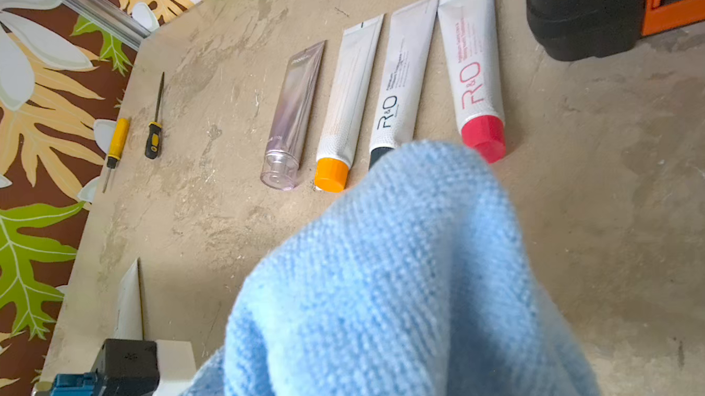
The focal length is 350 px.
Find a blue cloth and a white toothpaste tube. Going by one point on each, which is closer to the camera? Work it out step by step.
Blue cloth: at (401, 363), depth ≈ 6.5 cm
White toothpaste tube: at (467, 14), depth ≈ 27.5 cm
Comparison: 6.5 < 27.5
Closer: blue cloth
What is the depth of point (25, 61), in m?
0.62
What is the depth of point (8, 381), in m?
0.60
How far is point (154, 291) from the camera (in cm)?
46.1
